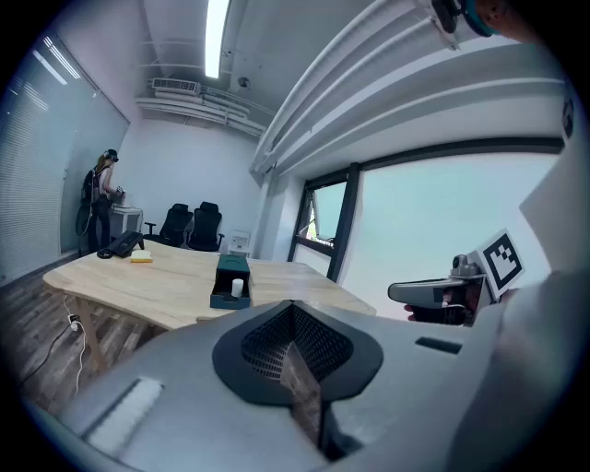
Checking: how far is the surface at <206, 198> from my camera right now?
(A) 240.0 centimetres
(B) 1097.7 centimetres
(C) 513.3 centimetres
A
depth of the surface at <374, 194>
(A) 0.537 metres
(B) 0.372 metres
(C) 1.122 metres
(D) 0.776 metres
C
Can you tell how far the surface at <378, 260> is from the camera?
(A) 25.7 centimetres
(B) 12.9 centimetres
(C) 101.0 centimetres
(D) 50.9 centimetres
C
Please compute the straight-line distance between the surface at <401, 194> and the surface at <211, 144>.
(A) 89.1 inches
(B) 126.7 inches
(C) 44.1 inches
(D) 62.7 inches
B
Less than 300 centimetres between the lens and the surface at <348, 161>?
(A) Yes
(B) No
A
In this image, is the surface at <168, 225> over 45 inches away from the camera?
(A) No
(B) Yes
B
